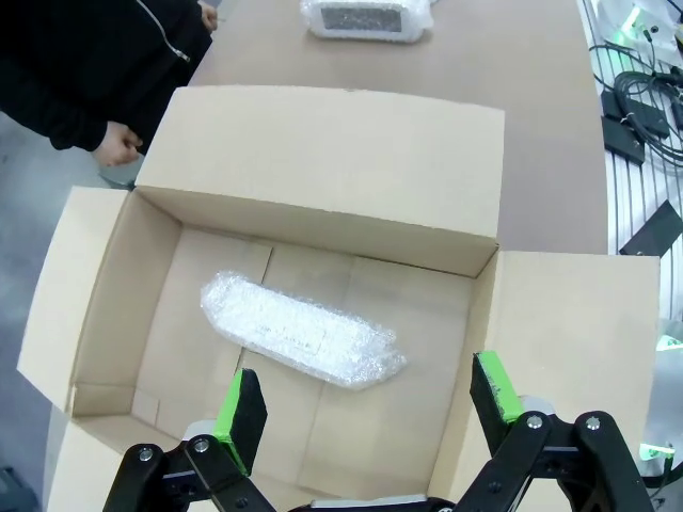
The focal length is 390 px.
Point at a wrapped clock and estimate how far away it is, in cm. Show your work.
Location: (304, 332)
Endpoints: (289, 365), (312, 303)
Size in the image = sqrt((312 - 289)^2 + (365 - 303)^2) = 66 px
Real size: about 5.4 cm
Distance = focal length * real size / size in the image = 390 * 5.4 / 66 = 31.9 cm
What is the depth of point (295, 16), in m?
0.532
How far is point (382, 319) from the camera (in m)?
0.375
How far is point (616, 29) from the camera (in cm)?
58.5
